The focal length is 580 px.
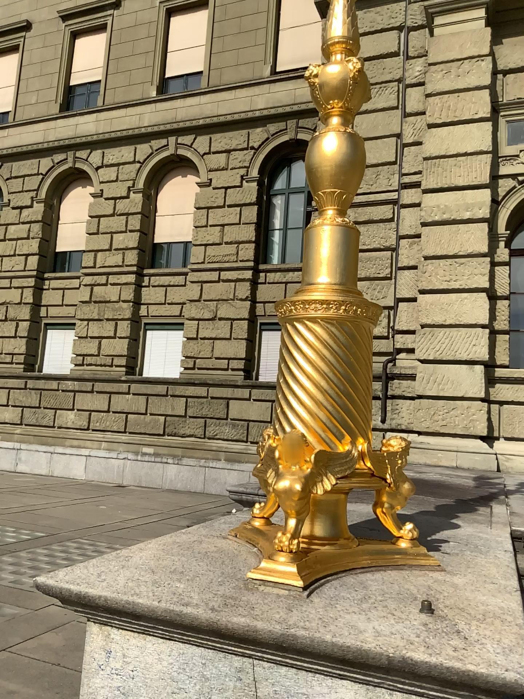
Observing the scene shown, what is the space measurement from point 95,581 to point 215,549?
0.53 m

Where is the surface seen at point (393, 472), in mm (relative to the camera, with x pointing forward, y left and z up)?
(2285, -519, -512)

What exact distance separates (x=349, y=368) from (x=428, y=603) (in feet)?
2.72

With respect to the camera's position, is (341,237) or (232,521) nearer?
(341,237)

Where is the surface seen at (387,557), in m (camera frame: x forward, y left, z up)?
(2.12, -0.46, -0.78)

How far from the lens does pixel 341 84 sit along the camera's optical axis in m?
2.40

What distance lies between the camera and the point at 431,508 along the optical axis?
129 inches

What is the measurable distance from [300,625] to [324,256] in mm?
1280

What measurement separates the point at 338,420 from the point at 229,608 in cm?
77

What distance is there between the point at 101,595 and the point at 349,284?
137cm

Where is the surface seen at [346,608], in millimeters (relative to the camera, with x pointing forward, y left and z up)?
(1644, -242, -754)

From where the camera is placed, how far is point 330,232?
7.25 feet

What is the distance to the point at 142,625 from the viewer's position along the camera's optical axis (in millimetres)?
1792

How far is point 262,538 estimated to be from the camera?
2.29 m

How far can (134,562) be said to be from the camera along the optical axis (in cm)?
202

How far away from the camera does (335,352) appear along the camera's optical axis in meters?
2.16

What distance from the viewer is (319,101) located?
2408mm

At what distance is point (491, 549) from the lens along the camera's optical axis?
250cm

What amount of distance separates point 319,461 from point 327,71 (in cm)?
160
